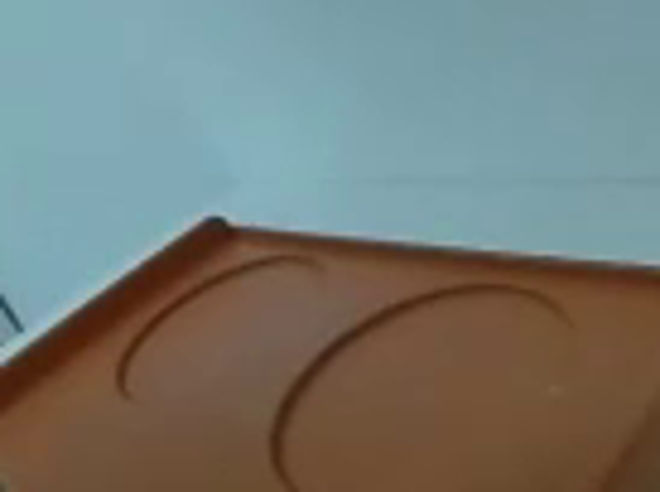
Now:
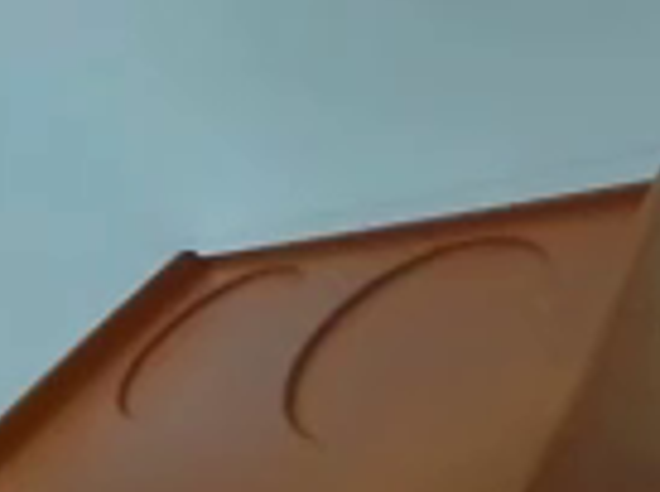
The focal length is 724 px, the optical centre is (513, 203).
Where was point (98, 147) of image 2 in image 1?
[159, 67]
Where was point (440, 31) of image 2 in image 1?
[515, 15]
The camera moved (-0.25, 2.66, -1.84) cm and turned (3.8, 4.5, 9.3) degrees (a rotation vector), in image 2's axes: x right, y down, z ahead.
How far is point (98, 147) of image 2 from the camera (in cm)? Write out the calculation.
In image 1: (159, 67)
Lens distortion: too large to triangulate
Depth ≈ 61.5 cm
